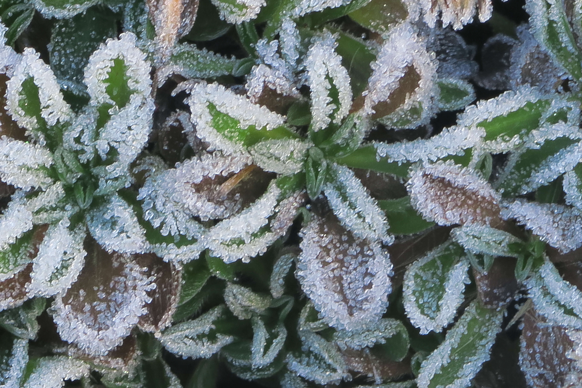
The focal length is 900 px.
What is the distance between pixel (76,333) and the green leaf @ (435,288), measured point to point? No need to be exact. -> approximately 53 millimetres
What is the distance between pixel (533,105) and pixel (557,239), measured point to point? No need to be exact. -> approximately 20 millimetres
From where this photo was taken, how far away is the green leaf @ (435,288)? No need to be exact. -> approximately 133 millimetres
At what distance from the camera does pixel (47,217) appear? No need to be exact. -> approximately 129 millimetres
